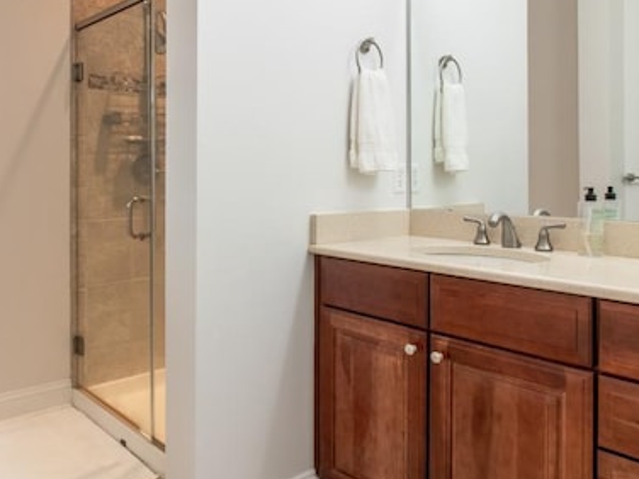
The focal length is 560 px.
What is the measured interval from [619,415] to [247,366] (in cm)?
95

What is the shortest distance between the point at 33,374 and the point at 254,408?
1456 millimetres

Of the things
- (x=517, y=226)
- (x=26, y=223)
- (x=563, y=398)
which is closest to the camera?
(x=563, y=398)

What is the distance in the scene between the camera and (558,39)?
187cm

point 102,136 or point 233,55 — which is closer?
point 233,55

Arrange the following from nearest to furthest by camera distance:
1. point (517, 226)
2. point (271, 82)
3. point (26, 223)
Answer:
point (271, 82) < point (517, 226) < point (26, 223)

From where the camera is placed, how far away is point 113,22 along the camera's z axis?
240cm

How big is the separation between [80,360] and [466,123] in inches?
82.9

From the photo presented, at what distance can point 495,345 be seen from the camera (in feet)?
4.80

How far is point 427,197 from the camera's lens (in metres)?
2.20

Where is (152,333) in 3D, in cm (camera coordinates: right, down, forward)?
(-73, 40, 242)

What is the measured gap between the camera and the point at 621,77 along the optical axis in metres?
1.76

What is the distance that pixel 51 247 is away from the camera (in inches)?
103

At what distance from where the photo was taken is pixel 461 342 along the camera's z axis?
1527 millimetres

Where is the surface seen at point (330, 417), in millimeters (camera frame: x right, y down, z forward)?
(28, 565, 1881)

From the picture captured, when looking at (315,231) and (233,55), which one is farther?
(315,231)

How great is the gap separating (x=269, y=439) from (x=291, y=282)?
1.59 ft

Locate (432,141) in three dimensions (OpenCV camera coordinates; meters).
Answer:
(0.42, -0.38, 2.16)

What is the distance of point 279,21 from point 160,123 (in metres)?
0.86

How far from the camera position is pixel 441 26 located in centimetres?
207

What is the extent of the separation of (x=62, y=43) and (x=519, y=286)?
2.30m

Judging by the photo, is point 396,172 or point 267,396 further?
point 396,172

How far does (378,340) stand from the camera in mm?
1714
